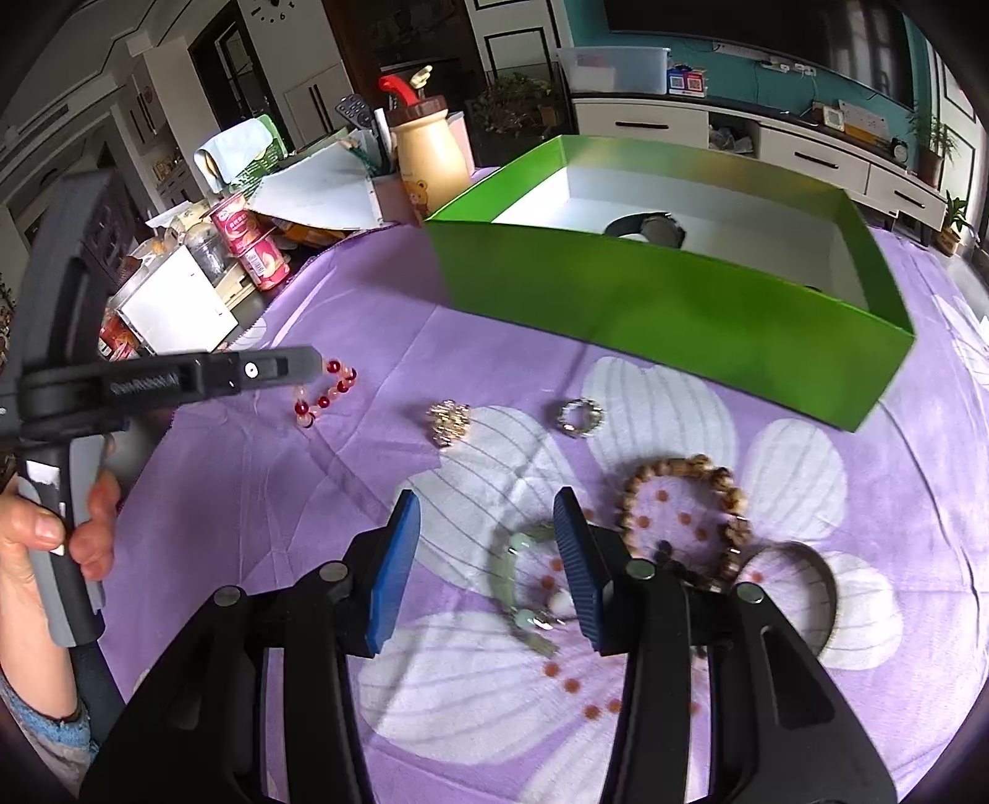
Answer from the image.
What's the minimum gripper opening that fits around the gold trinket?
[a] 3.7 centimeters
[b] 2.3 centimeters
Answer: [b]
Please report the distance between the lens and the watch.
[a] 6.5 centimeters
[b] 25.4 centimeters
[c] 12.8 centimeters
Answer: [b]
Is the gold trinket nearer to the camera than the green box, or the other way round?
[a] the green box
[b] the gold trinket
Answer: [a]
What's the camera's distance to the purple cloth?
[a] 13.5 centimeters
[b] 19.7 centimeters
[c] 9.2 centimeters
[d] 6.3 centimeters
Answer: [b]
